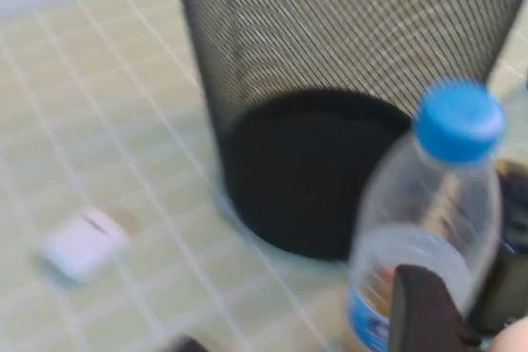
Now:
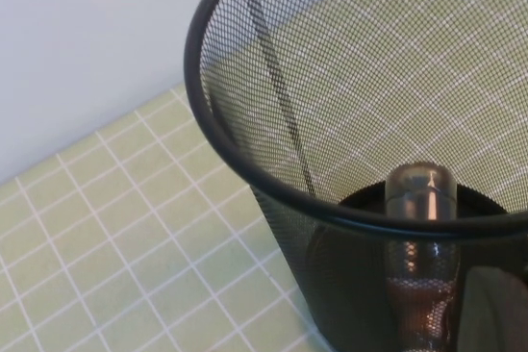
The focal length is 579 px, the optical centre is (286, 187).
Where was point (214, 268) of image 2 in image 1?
[133, 137]
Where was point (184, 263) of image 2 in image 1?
[102, 127]
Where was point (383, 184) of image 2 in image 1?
[309, 85]
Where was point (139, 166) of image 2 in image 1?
[72, 43]
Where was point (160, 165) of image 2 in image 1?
[93, 45]
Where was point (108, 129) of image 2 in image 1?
[46, 8]
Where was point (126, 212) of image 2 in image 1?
[51, 78]
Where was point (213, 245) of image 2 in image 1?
[136, 118]
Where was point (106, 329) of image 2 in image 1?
[10, 172]
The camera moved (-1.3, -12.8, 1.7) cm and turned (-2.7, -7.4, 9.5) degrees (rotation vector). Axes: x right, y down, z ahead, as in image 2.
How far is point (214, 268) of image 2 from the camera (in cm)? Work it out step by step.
In image 1: (133, 137)
Lens distortion: small
Corrected for the turn = (133, 137) rotated by (2.7, 7.4, -9.5) degrees = (202, 130)
Disparity in y = 130 - 268 = -138 px
Pixels from centre = 130 - 187 = -57 px
Depth = (focal length · move down - pixels from centre · move ahead) / disparity = (579 · (-12.8) - (-57) · 1.7) / (-138) = (-7411.2 - (-96.9)) / (-138) = -7314.3 / (-138) = 53.0 cm
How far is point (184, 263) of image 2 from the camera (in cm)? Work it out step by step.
In image 1: (102, 127)
Lens distortion: small
Corrected for the turn = (102, 127) rotated by (2.7, 7.4, -9.5) degrees = (171, 126)
Disparity in y = 126 - 263 = -137 px
Pixels from centre = 126 - 187 = -61 px
Depth = (focal length · move down - pixels from centre · move ahead) / disparity = (579 · (-12.8) - (-61) · 1.7) / (-137) = (-7411.2 - (-103.7)) / (-137) = -7307.5 / (-137) = 53.3 cm
